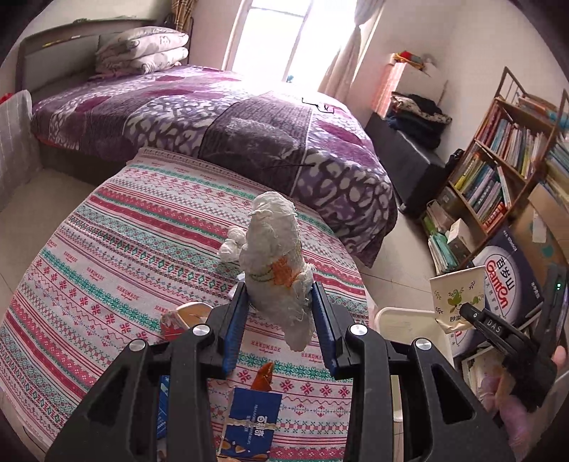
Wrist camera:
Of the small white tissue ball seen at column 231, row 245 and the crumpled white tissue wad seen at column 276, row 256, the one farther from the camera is the small white tissue ball.
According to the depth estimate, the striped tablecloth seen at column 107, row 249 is 11 in from the camera.
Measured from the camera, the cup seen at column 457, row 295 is 8 in away.
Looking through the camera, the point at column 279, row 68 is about 76 in away.
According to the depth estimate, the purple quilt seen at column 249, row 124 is 21 in from the camera.
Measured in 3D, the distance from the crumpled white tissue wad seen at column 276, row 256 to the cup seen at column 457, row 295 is 10 in.
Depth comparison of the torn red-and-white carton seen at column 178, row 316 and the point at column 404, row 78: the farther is the point at column 404, row 78.
